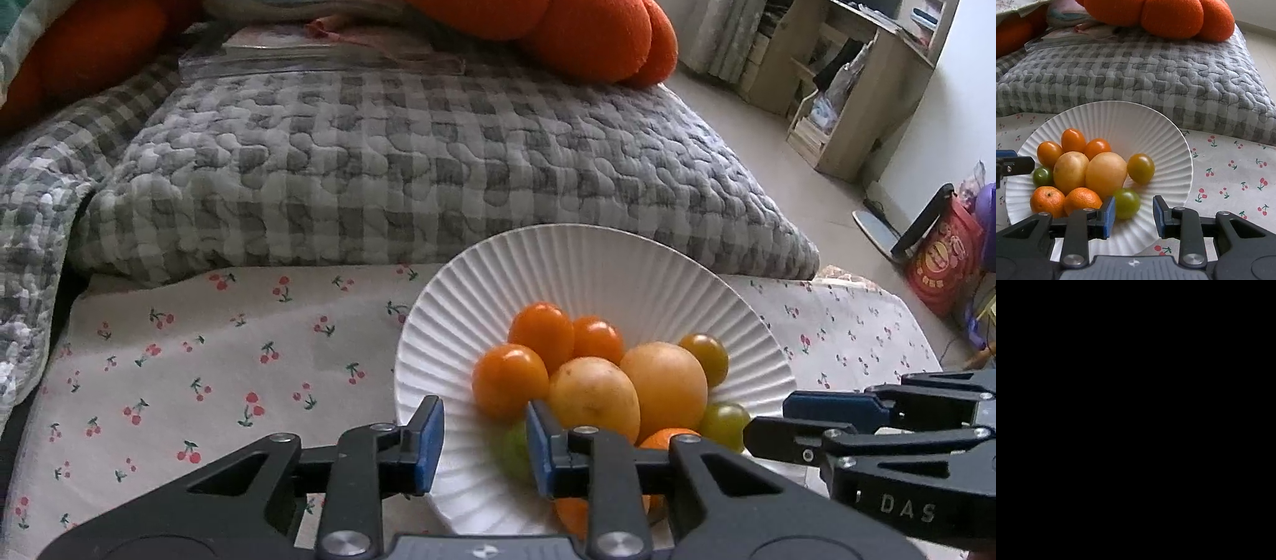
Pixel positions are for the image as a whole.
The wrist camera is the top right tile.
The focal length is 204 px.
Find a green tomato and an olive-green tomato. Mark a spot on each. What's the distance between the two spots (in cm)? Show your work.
Green tomato: at (1127, 203), depth ≈ 17.9 cm
Olive-green tomato: at (1141, 168), depth ≈ 20.2 cm
Difference across the image ≈ 3.3 cm
Depth difference = 20.2 − 17.9 = 2.3 cm
Straight-line distance = √(difference across the image² + depth difference²) = √(3.3² + 2.3²) = 4.0 cm
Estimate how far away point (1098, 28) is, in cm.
41.5
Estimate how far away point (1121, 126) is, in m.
0.264
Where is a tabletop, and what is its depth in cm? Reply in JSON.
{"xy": [1258, 186], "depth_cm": 22.2}
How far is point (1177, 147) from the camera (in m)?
0.217
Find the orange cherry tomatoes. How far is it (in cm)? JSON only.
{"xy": [1073, 139], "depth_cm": 23.0}
